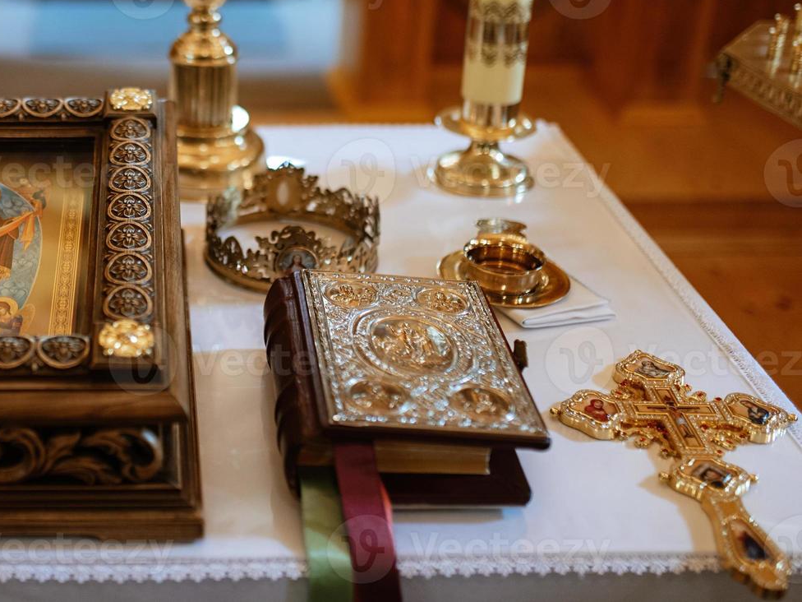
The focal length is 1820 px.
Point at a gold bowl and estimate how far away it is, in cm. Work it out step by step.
Position in the image: (504, 264)
Edge pixels: (463, 255), (541, 273)
Span in pixels = √((541 − 463)² + (273 − 255)²) = 80 px
Real span ≈ 7.8 cm
Depth = focal length × real span / span in pixels = 1820 × 7.8 / 80 = 177.4 cm
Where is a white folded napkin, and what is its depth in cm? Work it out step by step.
Position in the image: (564, 310)
Edge pixels: (498, 310), (608, 303)
Span in pixels = √((608 − 498)² + (310 − 303)²) = 110 px
Real span ≈ 10.4 cm
Depth = focal length × real span / span in pixels = 1820 × 10.4 / 110 = 172.1 cm
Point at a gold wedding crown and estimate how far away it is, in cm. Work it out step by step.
Position in the image: (291, 238)
Edge pixels: (208, 233), (377, 224)
Span in pixels = √((377 − 208)² + (233 − 224)²) = 169 px
Real span ≈ 17.0 cm
Depth = focal length × real span / span in pixels = 1820 × 17.0 / 169 = 183.1 cm
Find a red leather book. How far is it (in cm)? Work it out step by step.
Position in the image: (400, 386)
Edge pixels: (265, 304), (528, 485)
Span in pixels = √((528 − 265)² + (485 − 304)²) = 319 px
Real span ≈ 26.0 cm
Depth = focal length × real span / span in pixels = 1820 × 26.0 / 319 = 148.3 cm
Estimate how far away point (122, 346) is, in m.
1.416
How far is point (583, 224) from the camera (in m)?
1.923
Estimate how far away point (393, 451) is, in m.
1.458
